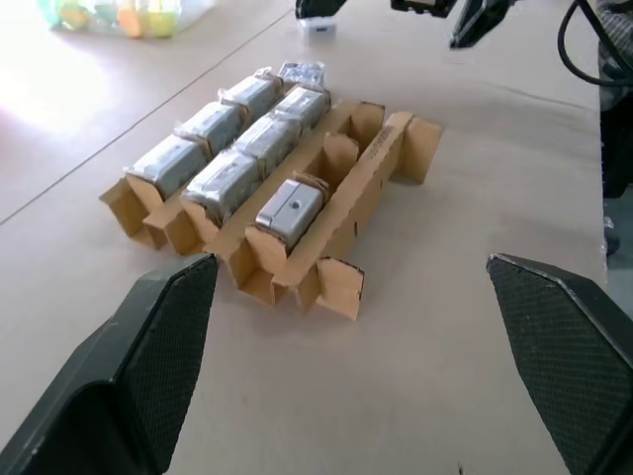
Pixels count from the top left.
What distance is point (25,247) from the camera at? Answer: That's 228 millimetres.
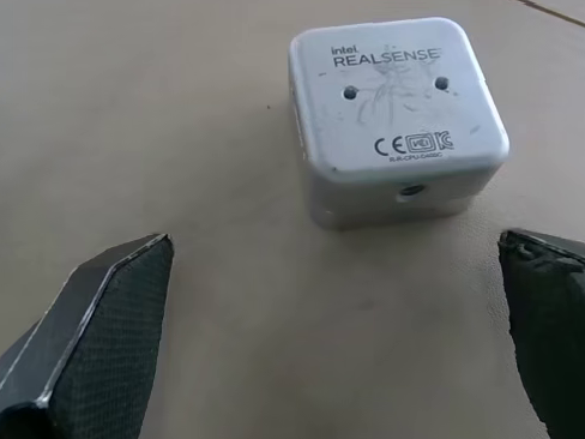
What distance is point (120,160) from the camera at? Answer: That's 119 millimetres.
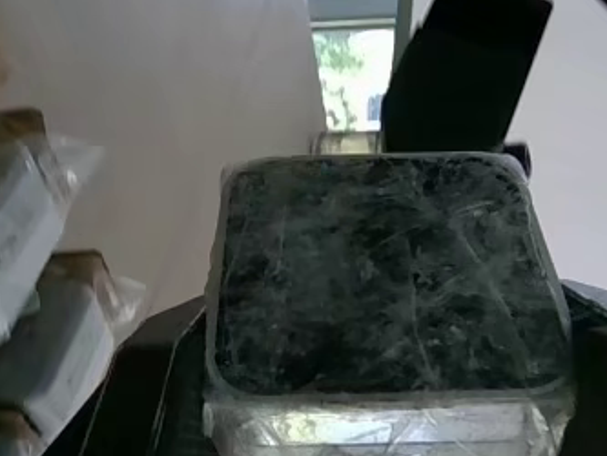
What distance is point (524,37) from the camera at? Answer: That's 170 millimetres.
